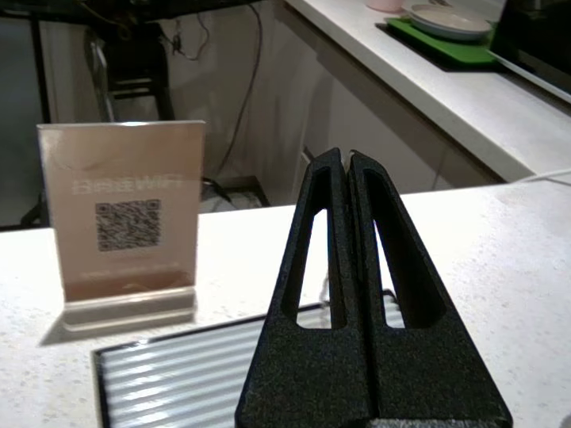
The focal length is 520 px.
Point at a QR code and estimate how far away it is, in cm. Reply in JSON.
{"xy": [128, 229], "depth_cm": 37.5}
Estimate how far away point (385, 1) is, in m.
1.367
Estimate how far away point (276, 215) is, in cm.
54.0
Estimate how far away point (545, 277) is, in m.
0.519
